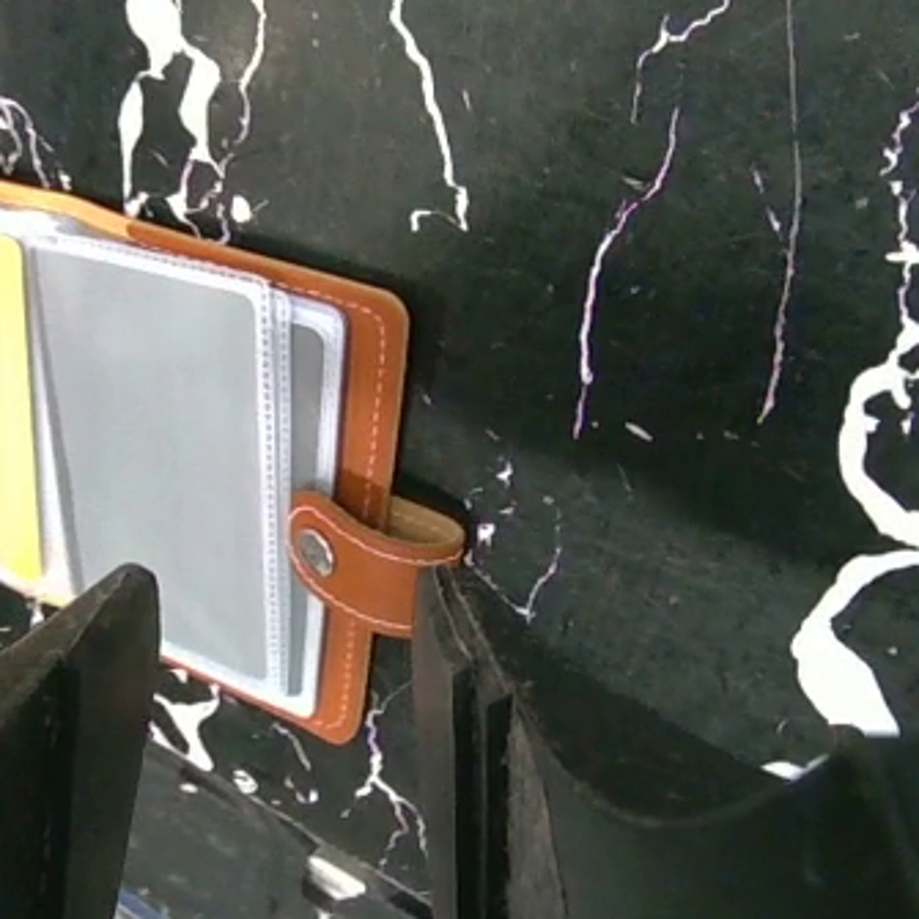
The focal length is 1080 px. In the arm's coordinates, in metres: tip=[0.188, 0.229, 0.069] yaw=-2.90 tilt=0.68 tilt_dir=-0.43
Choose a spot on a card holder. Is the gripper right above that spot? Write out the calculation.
Card holder: at (349, 547)
Going straight down, the gripper lands at: (454, 437)
Offset right in the image ~ -0.012 m
Offset up in the image ~ -0.019 m
Image right, in the arm's axes = (cos(yaw), sin(yaw)) = (cos(-2.90), sin(-2.90)) = (-0.971, -0.239)
Image up, in the arm's axes = (-sin(yaw), cos(yaw)) = (0.239, -0.971)
Move = offset right * image right + offset up * image up = -0.012 * (-0.971, -0.239) + (-0.019) * (0.239, -0.971) = (0.007, 0.021) m
Goal = tip + move = (0.188, 0.229) + (0.007, 0.021) = (0.195, 0.250) m
Distance to move = sqrt(0.007**2 + 0.021**2) = 0.022 m
Lined up (within 0.02 m)? 0.022 >= 0.02, so no
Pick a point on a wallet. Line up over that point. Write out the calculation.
Wallet: at (75, 390)
Going straight down, the gripper lands at: (454, 437)
Offset right in the image ~ -0.076 m
Offset up in the image ~ -0.004 m
Image right, in the arm's axes = (cos(yaw), sin(yaw)) = (cos(-2.90), sin(-2.90)) = (-0.971, -0.239)
Image up, in the arm's axes = (-sin(yaw), cos(yaw)) = (0.239, -0.971)
Move = offset right * image right + offset up * image up = -0.076 * (-0.971, -0.239) + (-0.004) * (0.239, -0.971) = (0.073, 0.022) m
Goal = tip + move = (0.188, 0.229) + (0.073, 0.022) = (0.261, 0.251) m
Distance to move = sqrt(0.073**2 + 0.022**2) = 0.076 m
Lined up before moving (within 0.02 m)? 0.076 >= 0.02, so no
